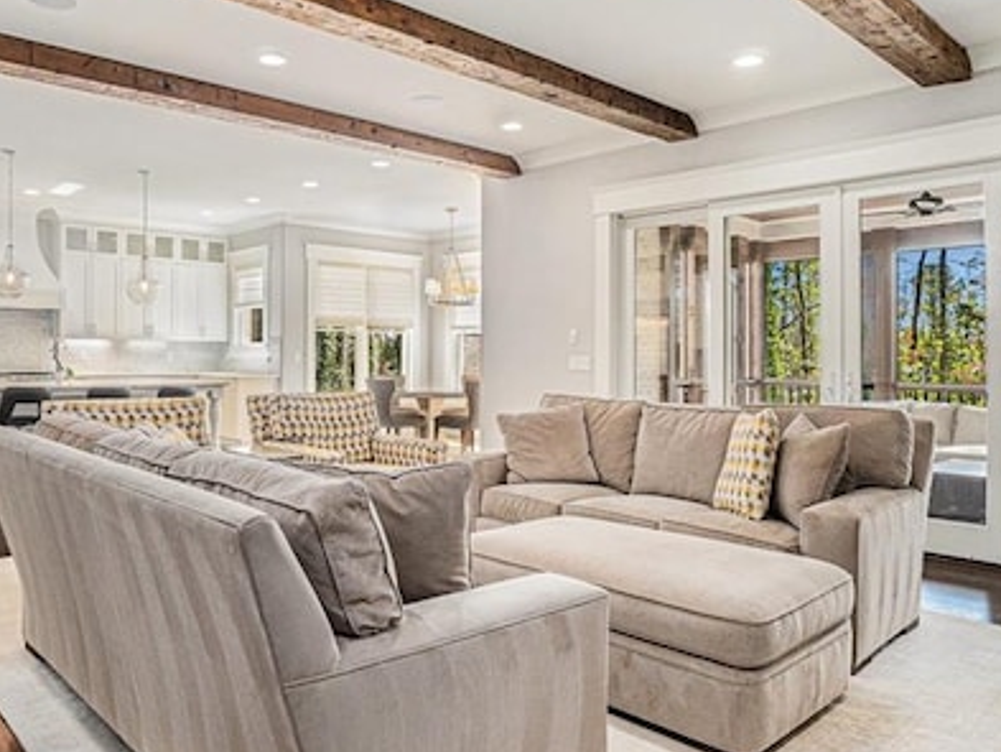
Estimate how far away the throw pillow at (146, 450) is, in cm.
219.9
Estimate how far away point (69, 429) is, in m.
2.619
